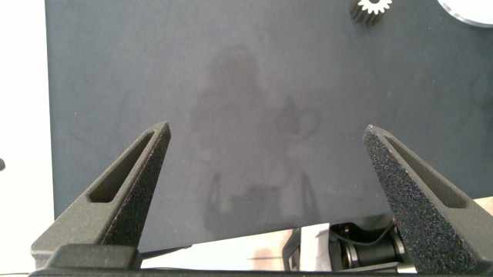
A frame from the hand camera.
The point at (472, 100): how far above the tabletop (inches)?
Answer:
0.0 inches
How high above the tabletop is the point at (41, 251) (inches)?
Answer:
9.8 inches
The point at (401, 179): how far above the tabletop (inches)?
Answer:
8.5 inches
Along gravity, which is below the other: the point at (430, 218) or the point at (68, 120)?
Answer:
The point at (68, 120)
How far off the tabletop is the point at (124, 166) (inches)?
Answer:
8.7 inches
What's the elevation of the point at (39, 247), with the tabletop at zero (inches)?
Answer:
9.8 inches
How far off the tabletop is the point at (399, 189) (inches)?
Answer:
8.4 inches
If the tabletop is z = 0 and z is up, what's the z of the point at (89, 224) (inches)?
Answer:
9.6 inches
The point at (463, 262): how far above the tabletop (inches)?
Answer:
9.4 inches
